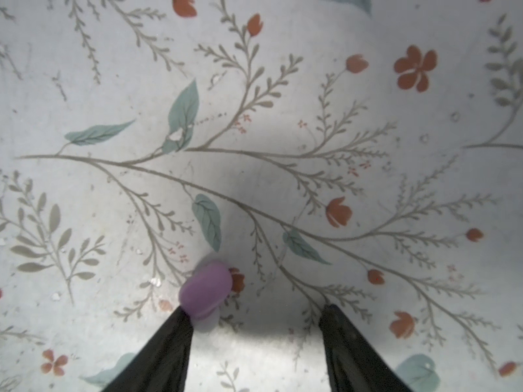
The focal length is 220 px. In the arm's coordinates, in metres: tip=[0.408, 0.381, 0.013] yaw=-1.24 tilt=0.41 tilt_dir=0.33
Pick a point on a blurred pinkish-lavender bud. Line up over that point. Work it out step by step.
Blurred pinkish-lavender bud: pixel (206, 289)
Spot straight below the gripper: (262, 317)
Offset right in the image ≈ -0.022 m
Offset up in the image ≈ 0.015 m
Image right, in the arm's axes = (cos(yaw), sin(yaw)) = (cos(-1.24), sin(-1.24)) = (0.325, -0.946)
Image up, in the arm's axes = (-sin(yaw), cos(yaw)) = (0.946, 0.325)
Move = offset right × image right + offset up × image up = -0.022 × (0.325, -0.946) + 0.015 × (0.946, 0.325) = (0.007, 0.026) m
Goal = tip + move = (0.408, 0.381) + (0.007, 0.026) = (0.415, 0.407) m
Length of the move = √(0.007² + 0.026²) = 0.027 m
Lined up already (within 0.02 m)? 0.027 ≥ 0.02, so no
